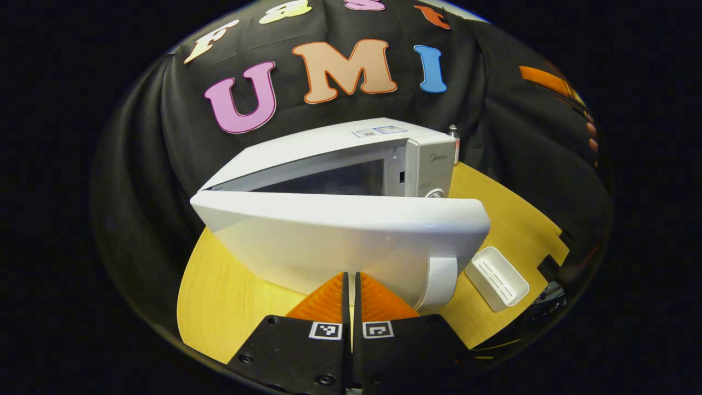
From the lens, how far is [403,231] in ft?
0.325

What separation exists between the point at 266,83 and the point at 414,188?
59.9 cm

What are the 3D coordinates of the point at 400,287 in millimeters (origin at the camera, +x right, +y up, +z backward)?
(48, -93, -147)

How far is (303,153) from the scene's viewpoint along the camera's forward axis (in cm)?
21.2

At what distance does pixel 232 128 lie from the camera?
1.588 ft

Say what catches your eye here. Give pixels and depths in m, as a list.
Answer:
- part-open microwave door (340, 236): 0.115 m

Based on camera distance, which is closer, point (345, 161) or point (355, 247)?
point (355, 247)

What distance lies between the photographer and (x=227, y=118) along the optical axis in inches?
17.87

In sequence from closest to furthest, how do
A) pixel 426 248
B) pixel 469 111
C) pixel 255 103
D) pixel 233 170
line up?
pixel 426 248
pixel 233 170
pixel 255 103
pixel 469 111

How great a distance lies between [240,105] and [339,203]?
63.8 centimetres

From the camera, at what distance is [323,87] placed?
0.463 meters

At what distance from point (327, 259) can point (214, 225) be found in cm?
15.3

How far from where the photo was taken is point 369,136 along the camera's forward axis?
0.233 meters

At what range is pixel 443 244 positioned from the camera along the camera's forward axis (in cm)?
9.9

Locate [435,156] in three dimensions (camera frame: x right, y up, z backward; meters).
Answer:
(0.116, 0.072, -0.214)

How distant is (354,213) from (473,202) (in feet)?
0.273

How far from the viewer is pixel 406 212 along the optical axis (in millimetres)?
104

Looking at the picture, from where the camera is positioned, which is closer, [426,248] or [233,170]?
[426,248]
